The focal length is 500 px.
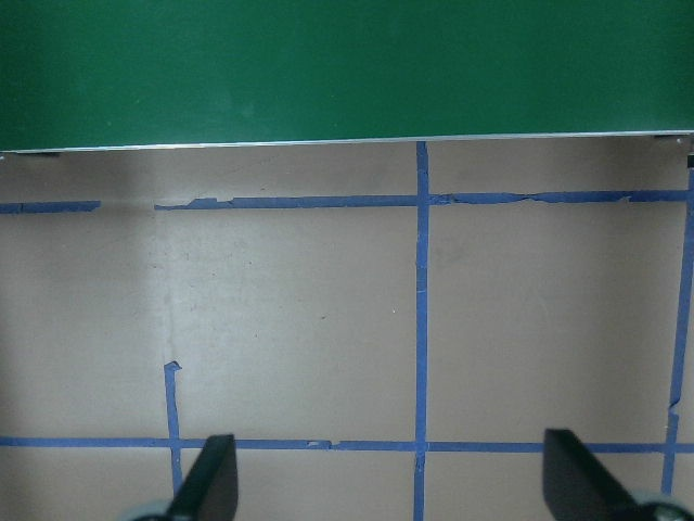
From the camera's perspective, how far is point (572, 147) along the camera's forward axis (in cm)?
44.3

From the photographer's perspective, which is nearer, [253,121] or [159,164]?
[253,121]

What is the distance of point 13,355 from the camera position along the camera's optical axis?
1.647 ft

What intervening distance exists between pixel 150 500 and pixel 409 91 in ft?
1.556

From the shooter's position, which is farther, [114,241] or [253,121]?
[114,241]

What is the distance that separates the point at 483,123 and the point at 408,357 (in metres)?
0.227

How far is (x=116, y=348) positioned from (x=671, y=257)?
0.531 metres

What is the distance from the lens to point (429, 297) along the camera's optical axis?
1.544 ft

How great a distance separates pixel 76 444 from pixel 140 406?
83 mm

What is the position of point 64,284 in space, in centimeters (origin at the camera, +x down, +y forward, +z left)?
(2.4, 48.8, 27.9)

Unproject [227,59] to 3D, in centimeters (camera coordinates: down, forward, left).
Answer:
(-15.1, 37.7, 9.3)

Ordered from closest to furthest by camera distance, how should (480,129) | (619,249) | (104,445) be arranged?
(480,129) < (619,249) < (104,445)

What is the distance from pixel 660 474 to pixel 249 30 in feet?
1.791

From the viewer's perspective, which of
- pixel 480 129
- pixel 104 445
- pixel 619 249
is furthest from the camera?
pixel 104 445

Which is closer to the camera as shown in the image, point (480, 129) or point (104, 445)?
point (480, 129)

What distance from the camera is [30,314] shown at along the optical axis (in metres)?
0.494

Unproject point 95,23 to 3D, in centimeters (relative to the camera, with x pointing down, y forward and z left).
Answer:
(-17.9, 37.7, 19.3)

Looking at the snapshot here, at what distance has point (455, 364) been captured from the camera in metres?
0.479

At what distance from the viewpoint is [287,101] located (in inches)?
14.92

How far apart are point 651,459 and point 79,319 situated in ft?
1.880

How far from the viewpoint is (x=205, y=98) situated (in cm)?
38.1

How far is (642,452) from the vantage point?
1.582 feet

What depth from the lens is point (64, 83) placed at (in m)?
0.385
